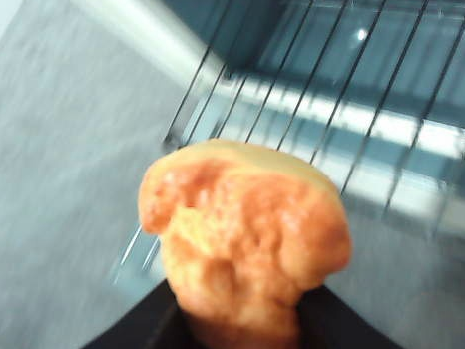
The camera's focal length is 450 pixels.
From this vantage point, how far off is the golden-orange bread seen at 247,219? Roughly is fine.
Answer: about 9 cm
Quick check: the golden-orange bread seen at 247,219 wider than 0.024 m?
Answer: yes
